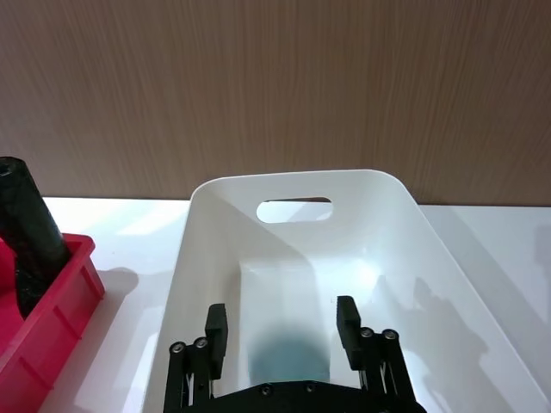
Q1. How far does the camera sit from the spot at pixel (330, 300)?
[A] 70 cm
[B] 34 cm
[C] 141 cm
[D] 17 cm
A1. B

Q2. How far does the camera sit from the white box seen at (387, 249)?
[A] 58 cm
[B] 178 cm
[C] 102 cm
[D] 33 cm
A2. D

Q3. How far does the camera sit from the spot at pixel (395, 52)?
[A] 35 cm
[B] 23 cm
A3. A

